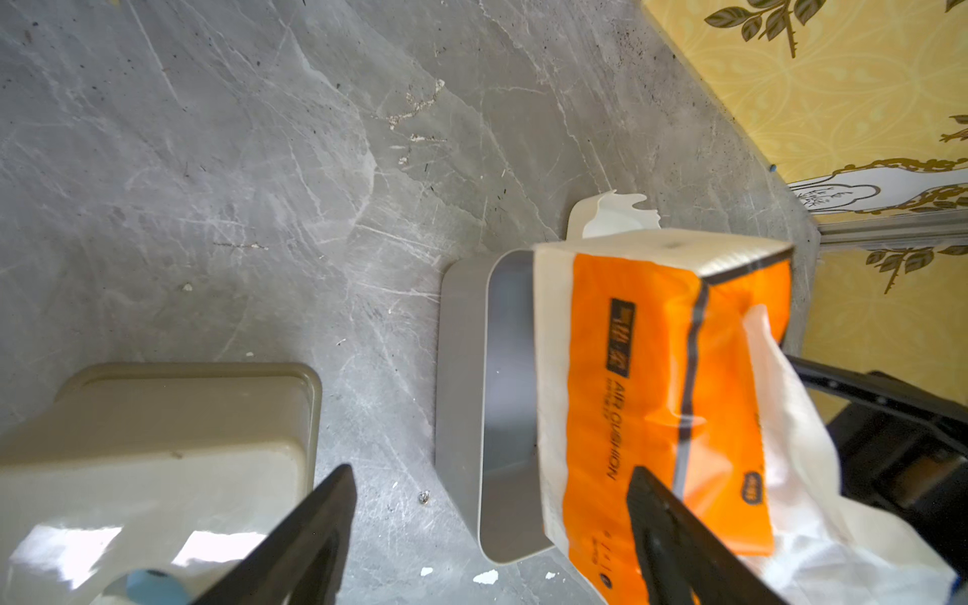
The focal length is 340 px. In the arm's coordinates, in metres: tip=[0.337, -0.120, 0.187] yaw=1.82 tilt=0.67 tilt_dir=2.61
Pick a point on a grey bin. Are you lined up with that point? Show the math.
Grey bin: at (495, 435)
Where the gripper would land if lowered straight down: (367, 364)
Offset right in the image ≈ 0.112 m
Offset up in the image ≈ -0.073 m
Image right, in the arm's axes = (cos(yaw), sin(yaw)) = (cos(1.82), sin(1.82)) = (-0.247, 0.969)
Image up, in the arm's axes = (-sin(yaw), cos(yaw)) = (-0.969, -0.247)
Move = offset right · image right + offset up · image up = 0.112 · (-0.247, 0.969) + (-0.073) · (-0.969, -0.247) = (0.043, 0.127) m
New position = tip + move = (0.337, -0.120) + (0.043, 0.127) = (0.380, 0.007) m
Length of the move = √(0.043² + 0.127²) = 0.134 m
Lined up (within 0.02 m)? 0.134 ≥ 0.02, so no
